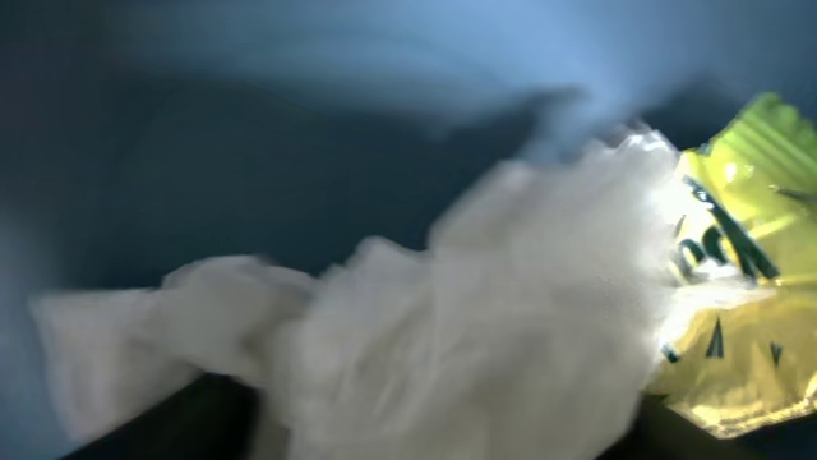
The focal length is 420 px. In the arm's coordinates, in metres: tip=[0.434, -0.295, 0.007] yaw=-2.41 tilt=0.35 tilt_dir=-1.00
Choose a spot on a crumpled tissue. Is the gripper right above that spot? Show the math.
Crumpled tissue: at (485, 321)
Going straight down, the gripper lands at: (407, 377)
Offset right in the image ≈ 0.012 m
Offset up in the image ≈ 0.020 m
Image right, in the arm's axes = (cos(yaw), sin(yaw)) = (cos(-2.41), sin(-2.41)) = (-0.744, -0.668)
Image up, in the arm's axes = (-sin(yaw), cos(yaw)) = (0.668, -0.744)
Move = offset right * image right + offset up * image up = 0.012 * (-0.744, -0.668) + 0.020 * (0.668, -0.744) = (0.004, -0.023) m
Target = tip + move = (0.434, -0.295) + (0.004, -0.023) = (0.438, -0.318) m
Length of the move = sqrt(0.004^2 + (-0.023)^2) = 0.023 m
Lined up (within 0.02 m)? 0.023 >= 0.02, so no
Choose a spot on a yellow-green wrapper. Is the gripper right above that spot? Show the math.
Yellow-green wrapper: at (741, 294)
Going straight down, the gripper lands at: (407, 377)
Offset right in the image ≈ 0.082 m
Offset up in the image ≈ 0.018 m
Image right, in the arm's axes = (cos(yaw), sin(yaw)) = (cos(-2.41), sin(-2.41)) = (-0.744, -0.668)
Image up, in the arm's axes = (-sin(yaw), cos(yaw)) = (0.668, -0.744)
Move = offset right * image right + offset up * image up = 0.082 * (-0.744, -0.668) + 0.018 * (0.668, -0.744) = (-0.049, -0.068) m
Target = tip + move = (0.434, -0.295) + (-0.049, -0.068) = (0.385, -0.363) m
Length of the move = sqrt((-0.049)^2 + (-0.068)^2) = 0.084 m
Lined up (within 0.02 m)? 0.084 >= 0.02, so no
